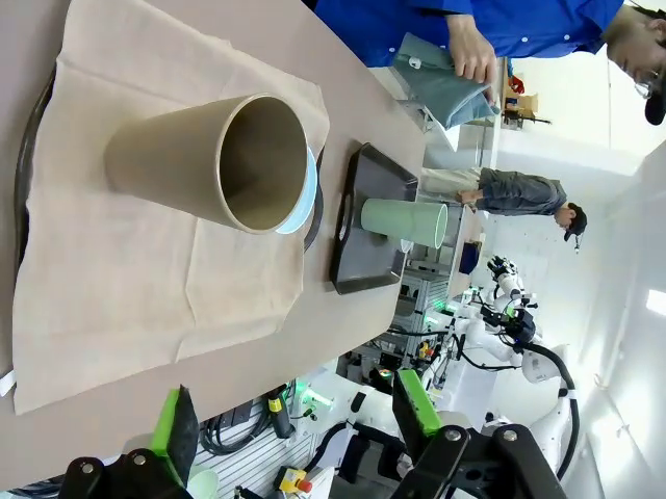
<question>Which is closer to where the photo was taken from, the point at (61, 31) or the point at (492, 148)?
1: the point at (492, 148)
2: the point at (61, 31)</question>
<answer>2: the point at (61, 31)</answer>
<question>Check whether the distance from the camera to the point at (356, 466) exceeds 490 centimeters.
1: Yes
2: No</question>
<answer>2: No</answer>
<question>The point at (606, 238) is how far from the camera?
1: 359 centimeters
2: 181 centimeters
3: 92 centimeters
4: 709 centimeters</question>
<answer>1: 359 centimeters</answer>
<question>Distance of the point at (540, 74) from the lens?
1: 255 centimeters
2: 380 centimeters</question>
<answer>2: 380 centimeters</answer>
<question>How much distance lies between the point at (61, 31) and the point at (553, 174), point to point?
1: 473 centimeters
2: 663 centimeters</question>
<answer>1: 473 centimeters</answer>
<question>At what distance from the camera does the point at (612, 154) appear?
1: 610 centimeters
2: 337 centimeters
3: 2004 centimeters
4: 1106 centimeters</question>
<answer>2: 337 centimeters</answer>
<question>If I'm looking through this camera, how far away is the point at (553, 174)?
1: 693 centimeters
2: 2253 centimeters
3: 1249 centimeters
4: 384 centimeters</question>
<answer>4: 384 centimeters</answer>
